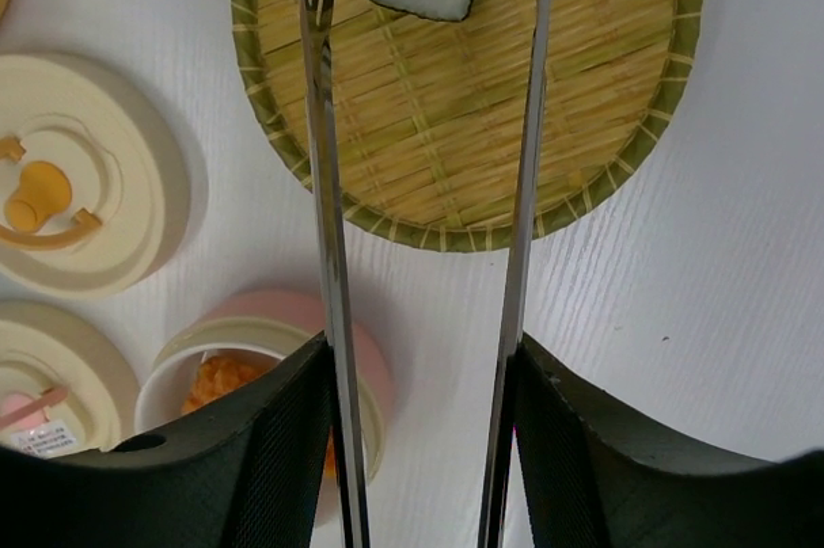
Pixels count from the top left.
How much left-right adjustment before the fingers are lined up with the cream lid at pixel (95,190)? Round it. Around 0.15 meters to the left.
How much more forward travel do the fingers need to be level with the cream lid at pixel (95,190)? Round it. 0.10 meters.
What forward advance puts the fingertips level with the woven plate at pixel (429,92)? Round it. Still 0.12 meters.
